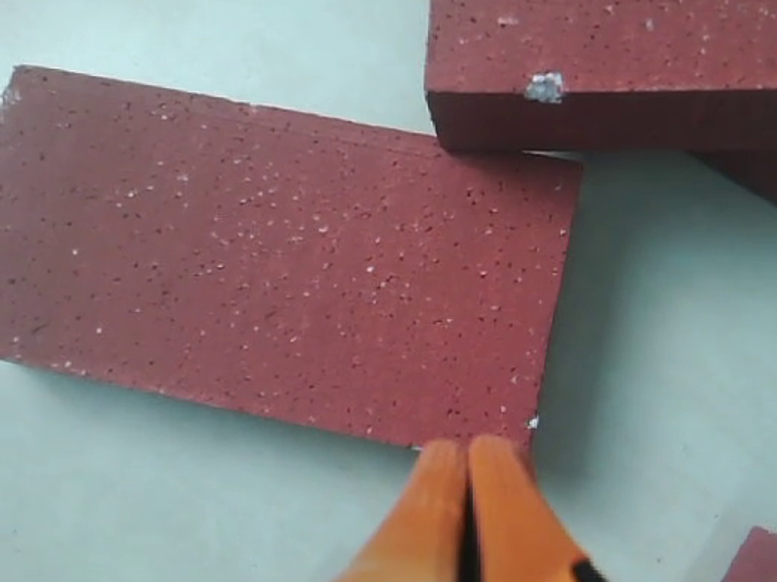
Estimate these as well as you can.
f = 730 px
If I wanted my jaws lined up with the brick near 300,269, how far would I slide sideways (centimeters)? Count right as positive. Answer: -6.4
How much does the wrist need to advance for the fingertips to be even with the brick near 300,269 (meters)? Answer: 0.164
